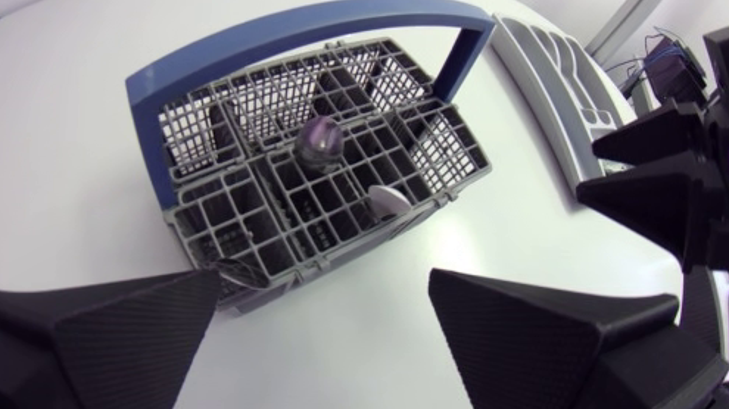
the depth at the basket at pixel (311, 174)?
About 19.8 centimetres
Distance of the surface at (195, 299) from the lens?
About 8.1 centimetres
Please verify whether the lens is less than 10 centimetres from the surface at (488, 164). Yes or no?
No
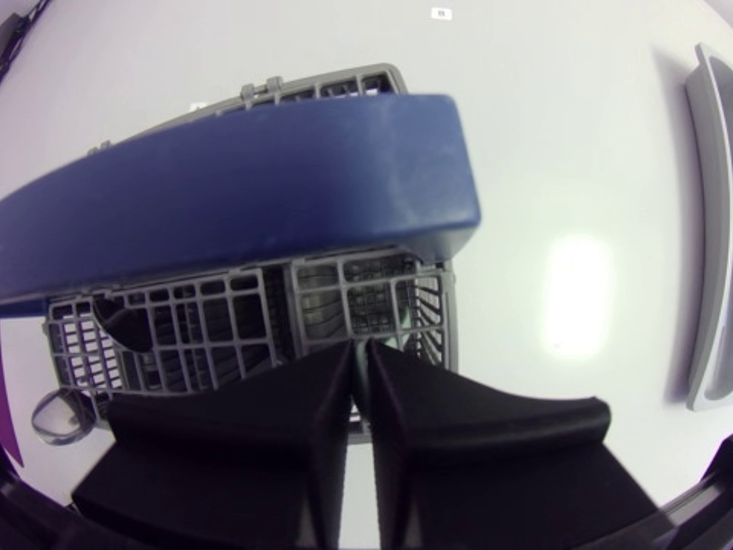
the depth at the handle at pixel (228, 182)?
About 3.3 centimetres
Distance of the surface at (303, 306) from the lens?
About 11.4 centimetres
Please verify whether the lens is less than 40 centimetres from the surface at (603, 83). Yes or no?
Yes
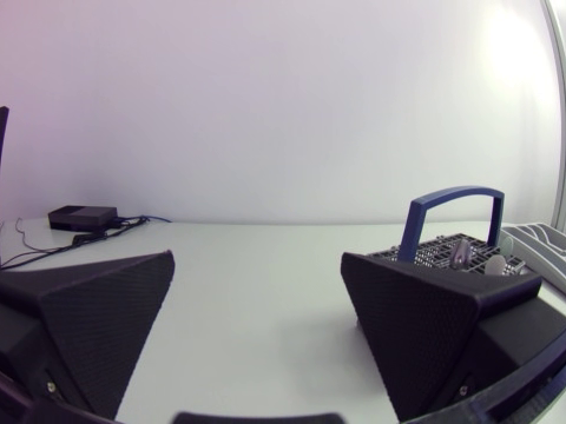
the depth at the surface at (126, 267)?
About 6.8 centimetres
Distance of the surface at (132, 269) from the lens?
About 7.0 centimetres
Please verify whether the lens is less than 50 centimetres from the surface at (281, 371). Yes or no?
Yes
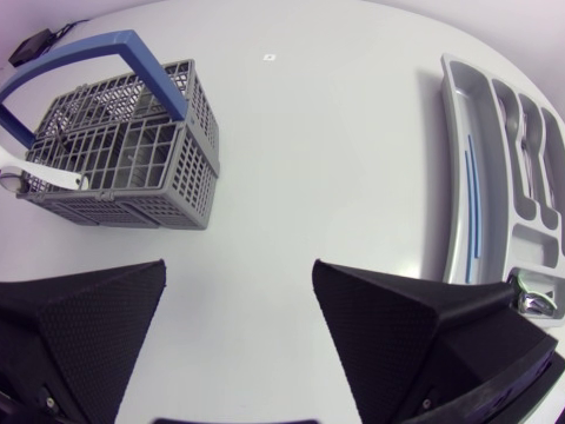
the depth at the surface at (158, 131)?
About 19.5 centimetres
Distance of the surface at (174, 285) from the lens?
About 27.4 centimetres
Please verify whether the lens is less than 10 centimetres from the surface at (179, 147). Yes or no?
No
